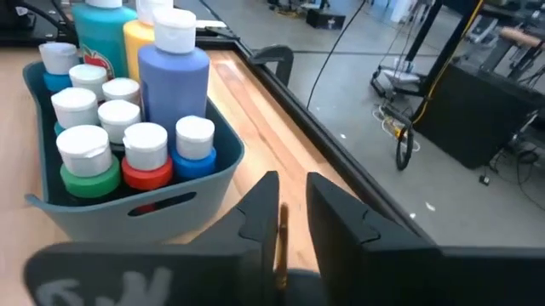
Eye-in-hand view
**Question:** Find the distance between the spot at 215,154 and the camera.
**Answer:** About 0.22 metres.

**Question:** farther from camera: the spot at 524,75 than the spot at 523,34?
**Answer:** yes

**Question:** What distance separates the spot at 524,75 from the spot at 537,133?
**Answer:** Estimated: 0.56 metres.

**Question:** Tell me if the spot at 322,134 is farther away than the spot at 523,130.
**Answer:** no

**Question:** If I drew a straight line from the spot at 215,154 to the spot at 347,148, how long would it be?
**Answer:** Roughly 1.77 metres.

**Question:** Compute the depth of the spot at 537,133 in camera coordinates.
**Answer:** I'd say 2.02 metres.

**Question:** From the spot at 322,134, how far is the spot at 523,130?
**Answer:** Somewhere around 2.42 metres.

